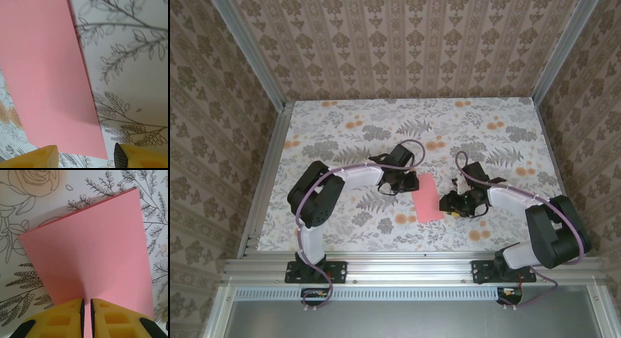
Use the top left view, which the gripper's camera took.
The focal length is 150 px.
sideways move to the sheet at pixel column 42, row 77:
left: 0.035 m
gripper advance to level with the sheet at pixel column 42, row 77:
0.045 m
